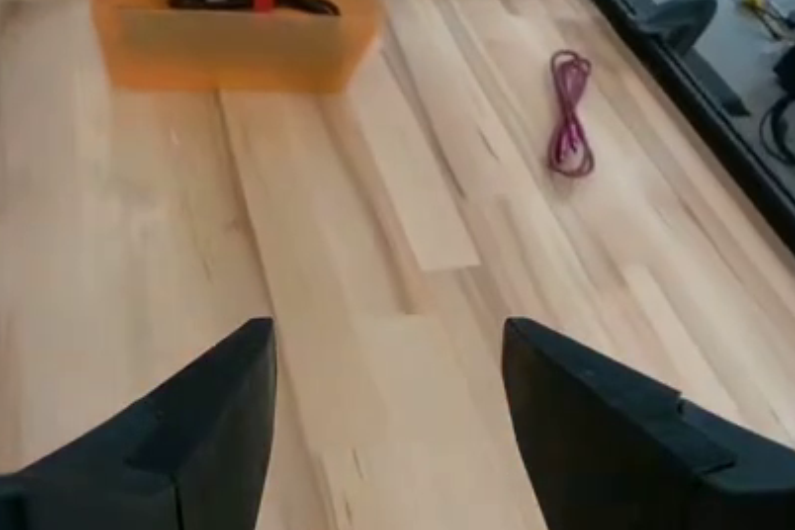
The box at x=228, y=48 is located 33.4 cm from the end effector's fingertips.
